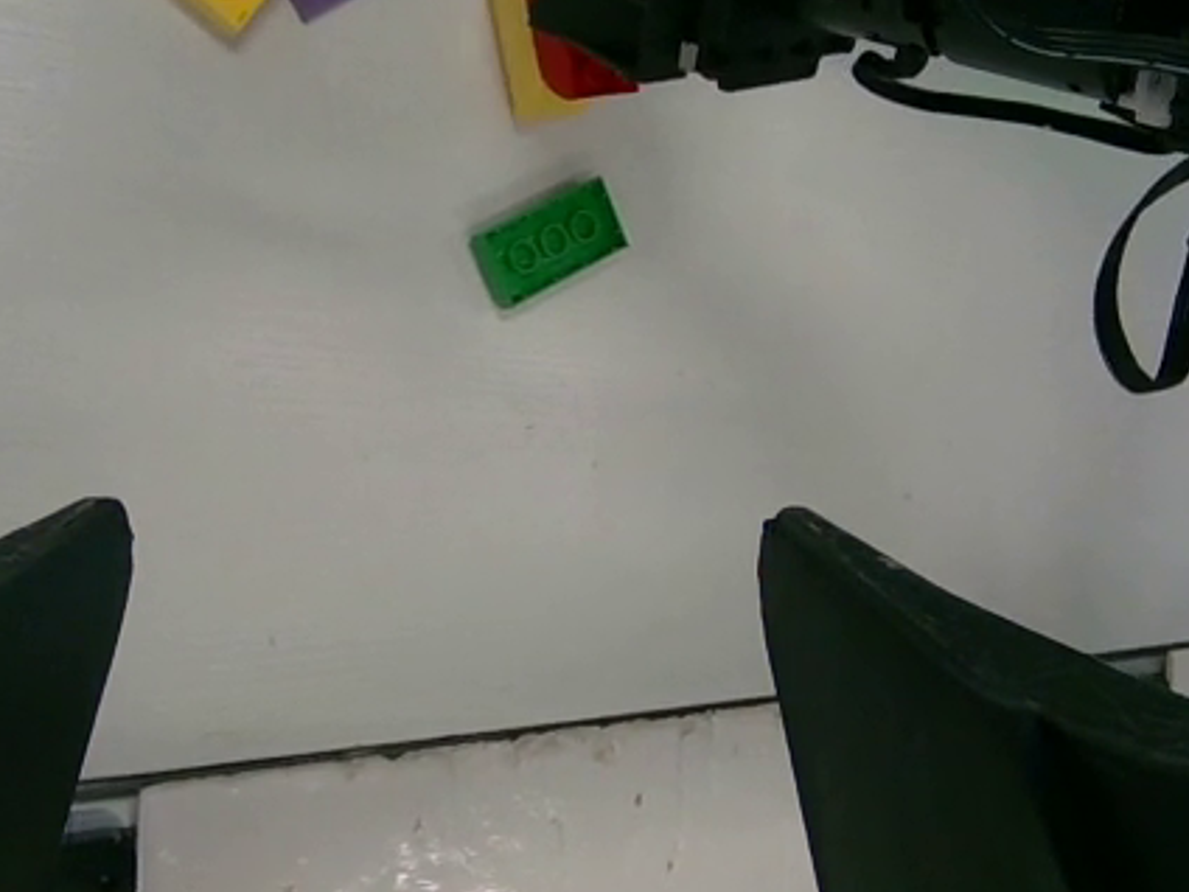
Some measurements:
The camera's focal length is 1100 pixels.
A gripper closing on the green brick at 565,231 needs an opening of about 1.2 inches.
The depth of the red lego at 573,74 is 16.2 inches.
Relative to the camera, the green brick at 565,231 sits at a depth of 17.0 inches.
